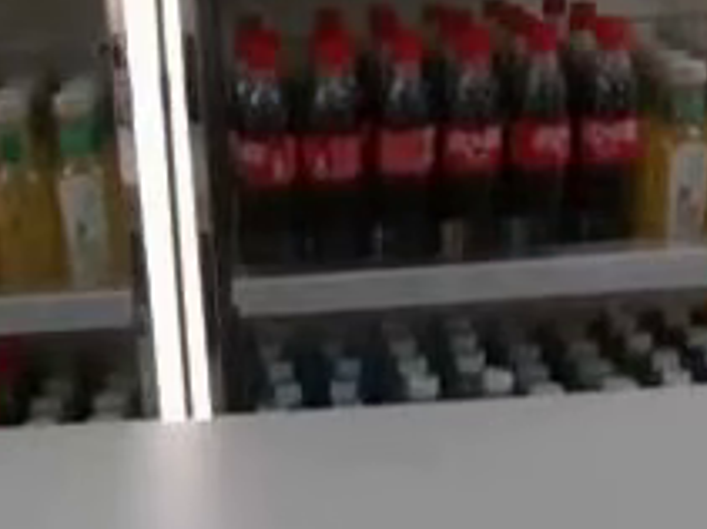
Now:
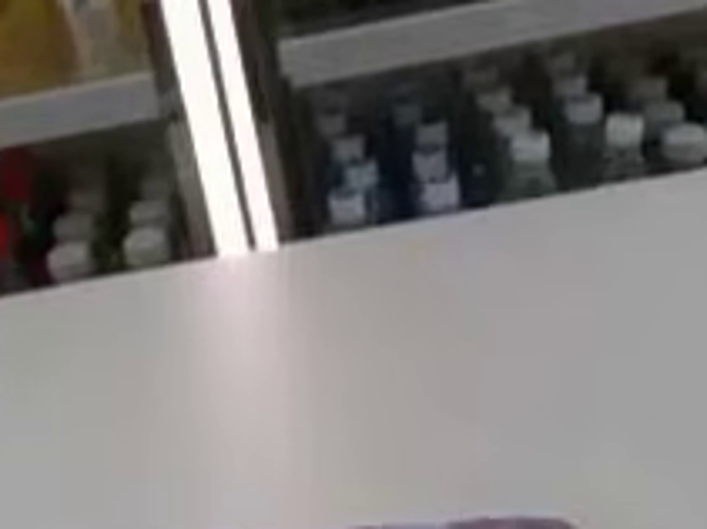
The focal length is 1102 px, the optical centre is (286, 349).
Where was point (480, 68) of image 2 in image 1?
[395, 320]
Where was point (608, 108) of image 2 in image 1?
[488, 362]
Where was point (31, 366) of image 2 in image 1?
[36, 470]
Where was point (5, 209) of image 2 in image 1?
out of view
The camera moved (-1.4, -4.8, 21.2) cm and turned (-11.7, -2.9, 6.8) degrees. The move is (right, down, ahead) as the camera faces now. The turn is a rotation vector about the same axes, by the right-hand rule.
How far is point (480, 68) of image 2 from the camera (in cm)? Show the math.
In image 1: (395, 320)
Lens distortion: small
Without the rotation = (395, 320) rotated by (11.7, 2.9, -6.8) degrees = (438, 73)
Disparity in x = 438 - 480 = -42 px
Pixels from centre = 438 - 286 = 152 px
Depth = (focal length * move right - pixels from centre * move ahead) / disparity = (1102 * (-1.4) - 152 * 21.2) / (-42) = (-1542.8 - 3222.4) / (-42) = -4765.2 / (-42) = 113.5 cm
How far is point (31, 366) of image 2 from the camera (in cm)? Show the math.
In image 1: (36, 470)
Lens distortion: small
Without the rotation = (36, 470) rotated by (11.7, 2.9, -6.8) degrees = (97, 270)
Disparity in y = 270 - 366 = -96 px
Pixels from centre = 270 - 349 = -79 px
Depth = (focal length * move down - pixels from centre * move ahead) / disparity = (1102 * (-4.8) - (-79) * 21.2) / (-96) = (-5289.6 - (-1674.8)) / (-96) = -3614.8 / (-96) = 37.7 cm
